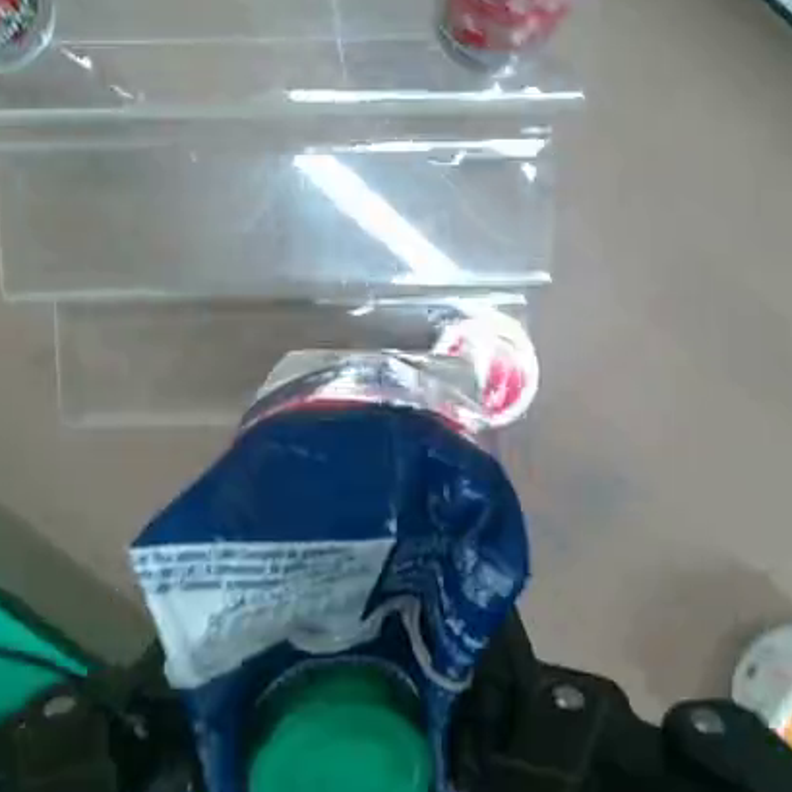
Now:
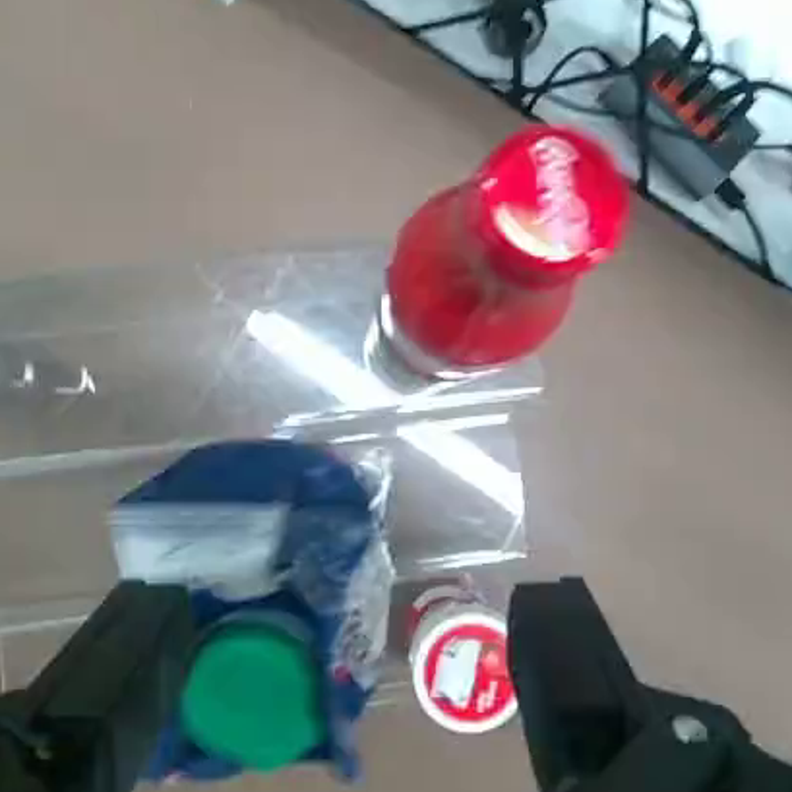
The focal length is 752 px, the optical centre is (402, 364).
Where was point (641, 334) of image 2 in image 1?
[692, 103]
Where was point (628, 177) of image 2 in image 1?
out of view
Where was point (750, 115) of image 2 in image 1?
out of view
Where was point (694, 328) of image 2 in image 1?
[746, 102]
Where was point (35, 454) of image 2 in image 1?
[99, 105]
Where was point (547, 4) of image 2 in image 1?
out of view
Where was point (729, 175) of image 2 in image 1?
out of view
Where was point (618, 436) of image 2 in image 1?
[653, 204]
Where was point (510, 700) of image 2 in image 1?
[518, 401]
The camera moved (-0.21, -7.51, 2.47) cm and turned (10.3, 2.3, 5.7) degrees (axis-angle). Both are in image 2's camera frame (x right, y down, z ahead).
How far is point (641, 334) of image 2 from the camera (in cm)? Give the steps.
In image 1: (692, 103)
Lens distortion: small
Corrected for the turn = (692, 103) rotated by (-10.3, -2.3, -5.7) degrees = (626, 225)
Shift in y = 225 - 334 = -109 px
Pixels from centre = 225 - 364 = -139 px
Depth = (focal length * move down - pixels from centre * move ahead) / shift = (752 * (-7.51) - (-139) * 2.47) / (-109) = (-5647.52 - (-343.33)) / (-109) = -5304.19 / (-109) = 48.7 cm
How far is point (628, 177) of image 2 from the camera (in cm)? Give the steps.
In image 1: out of view, so can't triangulate
Estimated depth: about 48.4 cm
